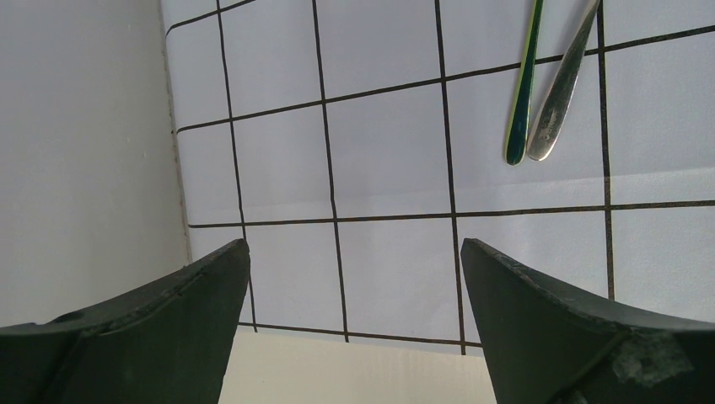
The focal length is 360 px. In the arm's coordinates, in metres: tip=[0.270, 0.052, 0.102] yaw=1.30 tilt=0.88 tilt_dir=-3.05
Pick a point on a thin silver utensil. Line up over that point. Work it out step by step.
Thin silver utensil: pixel (555, 107)
Spot straight below the gripper: (414, 219)
Gap right in the picture ≈ 0.079 m
Gap up in the picture ≈ 0.066 m
Picture right, in the arm's axes = (cos(yaw), sin(yaw)) = (cos(1.30), sin(1.30)) = (0.267, 0.964)
Picture up, in the arm's axes = (-sin(yaw), cos(yaw)) = (-0.964, 0.267)
Move = gap right · picture right + gap up · picture up = 0.079 · (0.267, 0.964) + 0.066 · (-0.964, 0.267) = (-0.043, 0.094) m
New position = tip + move = (0.270, 0.052) + (-0.043, 0.094) = (0.227, 0.146) m
Distance to move = √((-0.043)² + 0.094²) = 0.103 m
Lined up to begin with (within 0.02 m)? 0.103 ≥ 0.02, so no
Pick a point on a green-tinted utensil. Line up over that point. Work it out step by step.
Green-tinted utensil: pixel (517, 130)
Spot straight below the gripper: (414, 219)
Gap right in the picture ≈ 0.060 m
Gap up in the picture ≈ 0.055 m
Picture right, in the arm's axes = (cos(yaw), sin(yaw)) = (cos(1.30), sin(1.30)) = (0.267, 0.964)
Picture up, in the arm's axes = (-sin(yaw), cos(yaw)) = (-0.964, 0.267)
Move = gap right · picture right + gap up · picture up = 0.060 · (0.267, 0.964) + 0.055 · (-0.964, 0.267) = (-0.037, 0.073) m
New position = tip + move = (0.270, 0.052) + (-0.037, 0.073) = (0.233, 0.125) m
Distance to move = √((-0.037)² + 0.073²) = 0.082 m
Lined up to begin with (within 0.02 m)? 0.082 ≥ 0.02, so no
